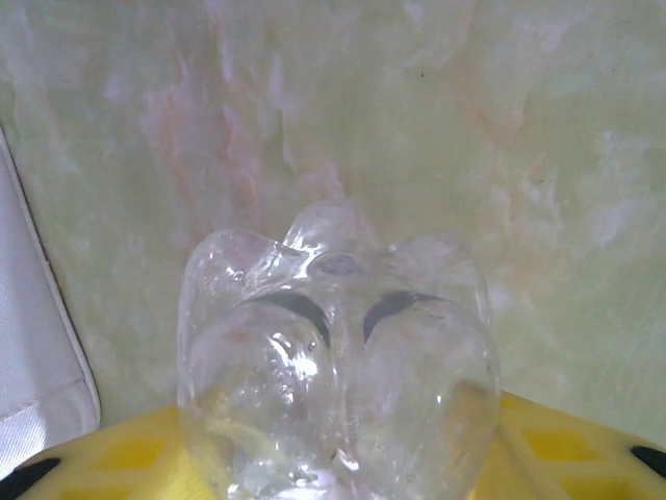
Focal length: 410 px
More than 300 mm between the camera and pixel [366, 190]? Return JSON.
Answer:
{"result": false}
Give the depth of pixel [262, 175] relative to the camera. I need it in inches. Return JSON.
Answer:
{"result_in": 6.7}
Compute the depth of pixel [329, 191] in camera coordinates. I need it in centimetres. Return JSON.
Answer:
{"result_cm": 15.8}
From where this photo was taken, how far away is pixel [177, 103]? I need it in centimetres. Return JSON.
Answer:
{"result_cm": 17.9}
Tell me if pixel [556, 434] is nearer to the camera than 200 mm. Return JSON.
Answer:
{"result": true}
